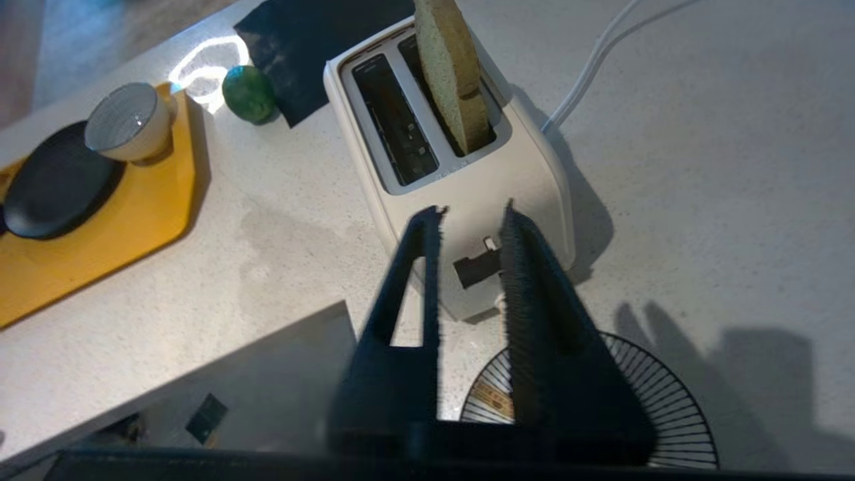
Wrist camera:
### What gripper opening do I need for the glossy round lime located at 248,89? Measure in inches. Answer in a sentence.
The breadth of the glossy round lime located at 248,89 is about 2.5 inches.

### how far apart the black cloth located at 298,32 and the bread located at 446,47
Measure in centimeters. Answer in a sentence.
Measured point to point, the black cloth located at 298,32 and the bread located at 446,47 are 51.6 centimeters apart.

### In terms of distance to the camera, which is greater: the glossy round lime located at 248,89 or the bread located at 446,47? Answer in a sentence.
Given the glossy round lime located at 248,89 and the bread located at 446,47, the farther one from the lens is the glossy round lime.

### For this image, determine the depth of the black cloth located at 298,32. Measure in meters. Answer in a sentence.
From the lens, the black cloth located at 298,32 is about 0.664 meters away.

